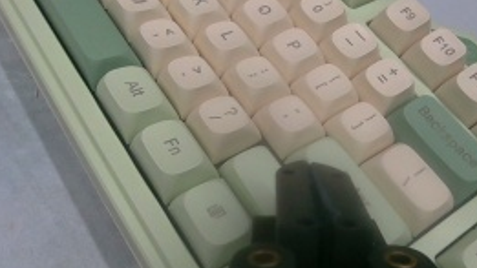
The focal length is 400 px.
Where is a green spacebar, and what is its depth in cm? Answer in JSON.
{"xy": [99, 50], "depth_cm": 12.4}
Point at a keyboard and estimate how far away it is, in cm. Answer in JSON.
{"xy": [222, 72], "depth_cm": 13.2}
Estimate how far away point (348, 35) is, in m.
0.141
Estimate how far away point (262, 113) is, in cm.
12.5
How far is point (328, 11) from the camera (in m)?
0.145
